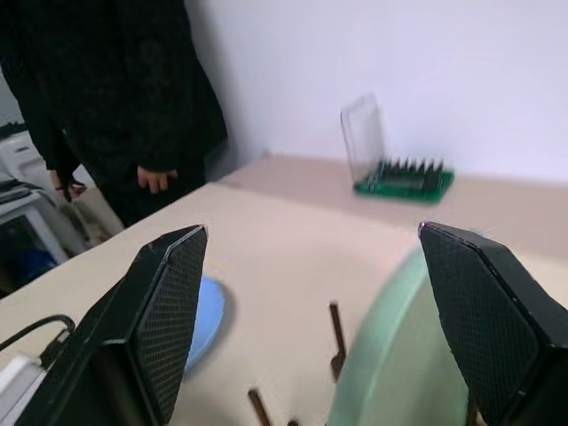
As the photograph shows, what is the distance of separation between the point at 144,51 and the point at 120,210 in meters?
0.436

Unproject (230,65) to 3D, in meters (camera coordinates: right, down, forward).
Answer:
(-0.132, -0.392, 0.921)

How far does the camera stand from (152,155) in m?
0.853

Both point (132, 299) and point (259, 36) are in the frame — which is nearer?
point (132, 299)

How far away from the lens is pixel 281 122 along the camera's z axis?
89.9cm

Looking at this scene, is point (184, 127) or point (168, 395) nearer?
point (168, 395)

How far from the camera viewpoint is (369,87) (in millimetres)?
677

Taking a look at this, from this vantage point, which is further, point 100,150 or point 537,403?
point 100,150

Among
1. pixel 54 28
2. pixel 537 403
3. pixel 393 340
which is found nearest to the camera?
pixel 537 403

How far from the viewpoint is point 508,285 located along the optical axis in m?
0.066

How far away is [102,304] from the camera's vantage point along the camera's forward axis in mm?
64

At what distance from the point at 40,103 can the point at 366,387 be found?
41.76 inches

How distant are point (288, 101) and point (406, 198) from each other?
1.312ft

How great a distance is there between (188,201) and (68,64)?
17.12 inches

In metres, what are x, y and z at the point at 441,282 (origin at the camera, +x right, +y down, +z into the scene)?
(0.042, 0.018, 0.091)

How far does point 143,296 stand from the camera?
0.064 metres

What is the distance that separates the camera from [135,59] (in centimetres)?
81.4

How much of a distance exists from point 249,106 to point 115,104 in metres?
0.336

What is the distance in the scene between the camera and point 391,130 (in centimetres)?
69.2

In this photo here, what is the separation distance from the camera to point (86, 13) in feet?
2.652

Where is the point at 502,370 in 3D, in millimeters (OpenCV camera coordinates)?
(42, 30, 67)

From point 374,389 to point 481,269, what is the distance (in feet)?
0.228

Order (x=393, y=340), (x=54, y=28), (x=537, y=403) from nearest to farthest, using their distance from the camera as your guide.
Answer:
(x=537, y=403)
(x=393, y=340)
(x=54, y=28)
